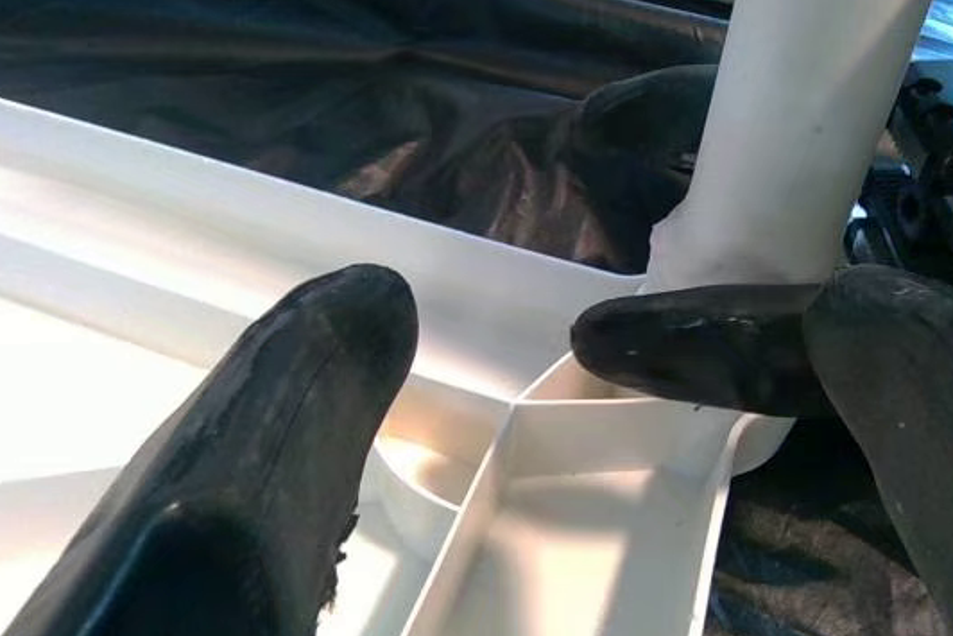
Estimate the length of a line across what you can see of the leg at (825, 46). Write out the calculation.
Physical size: about 3.3 cm
Edge pixels: (732, 18), (905, 70)
Size in the image = sqrt((905 - 732)^2 + (70 - 18)^2) = 181 px
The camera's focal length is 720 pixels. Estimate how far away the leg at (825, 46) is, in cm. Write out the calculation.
Depth = focal length * physical size / size in the image = 720 * 3.3 / 181 = 13.1 cm
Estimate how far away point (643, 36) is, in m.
0.33
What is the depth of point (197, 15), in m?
0.31
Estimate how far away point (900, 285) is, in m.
0.08
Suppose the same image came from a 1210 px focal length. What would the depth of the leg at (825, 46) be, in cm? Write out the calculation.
Depth = focal length * physical size / size in the image = 1210 * 3.3 / 181 = 22.1 cm
